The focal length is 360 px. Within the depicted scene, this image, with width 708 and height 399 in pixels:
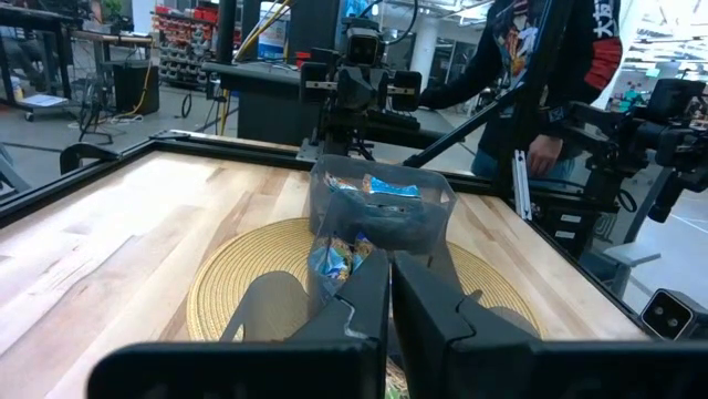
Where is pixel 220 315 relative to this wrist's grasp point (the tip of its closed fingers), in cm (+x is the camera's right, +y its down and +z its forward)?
(-11.5, 6.7, 16.4)

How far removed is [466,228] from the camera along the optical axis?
0.487 metres

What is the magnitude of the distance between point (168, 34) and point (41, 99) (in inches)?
48.21

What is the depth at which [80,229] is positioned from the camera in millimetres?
334

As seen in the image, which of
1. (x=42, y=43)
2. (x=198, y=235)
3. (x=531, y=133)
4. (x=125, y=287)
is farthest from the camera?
(x=42, y=43)

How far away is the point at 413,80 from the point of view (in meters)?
0.529

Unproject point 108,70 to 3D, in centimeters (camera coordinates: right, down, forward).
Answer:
(-215.7, -114.8, 307.8)

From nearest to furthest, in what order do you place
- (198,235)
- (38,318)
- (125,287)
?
1. (38,318)
2. (125,287)
3. (198,235)

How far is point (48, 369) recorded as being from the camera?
216 mm

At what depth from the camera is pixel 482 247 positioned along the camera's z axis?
447 millimetres

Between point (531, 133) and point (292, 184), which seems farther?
point (531, 133)

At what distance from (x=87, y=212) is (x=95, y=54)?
3.672 m

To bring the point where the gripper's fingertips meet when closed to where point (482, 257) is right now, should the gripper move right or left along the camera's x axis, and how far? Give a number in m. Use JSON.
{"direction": "right", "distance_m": 0.143}

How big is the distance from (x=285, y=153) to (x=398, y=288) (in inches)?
20.95

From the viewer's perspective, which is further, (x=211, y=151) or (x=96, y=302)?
(x=211, y=151)

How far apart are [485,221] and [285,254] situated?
30.4 centimetres

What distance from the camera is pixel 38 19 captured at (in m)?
2.999

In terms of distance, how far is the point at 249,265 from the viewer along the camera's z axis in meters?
0.330

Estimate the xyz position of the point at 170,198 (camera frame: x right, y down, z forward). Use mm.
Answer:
(-213, -4, 407)

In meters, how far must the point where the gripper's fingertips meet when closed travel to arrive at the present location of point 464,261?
0.337

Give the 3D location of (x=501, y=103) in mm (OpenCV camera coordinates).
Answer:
(284, -195, 702)

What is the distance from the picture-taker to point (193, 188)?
43.6 cm

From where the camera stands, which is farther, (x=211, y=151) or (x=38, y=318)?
(x=211, y=151)

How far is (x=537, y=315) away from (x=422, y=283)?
1.061 ft

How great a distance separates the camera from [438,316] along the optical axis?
2.59 inches

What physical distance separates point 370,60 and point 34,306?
428 millimetres

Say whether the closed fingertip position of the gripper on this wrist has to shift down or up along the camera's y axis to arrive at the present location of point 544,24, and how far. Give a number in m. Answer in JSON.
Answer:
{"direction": "up", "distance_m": 0.337}
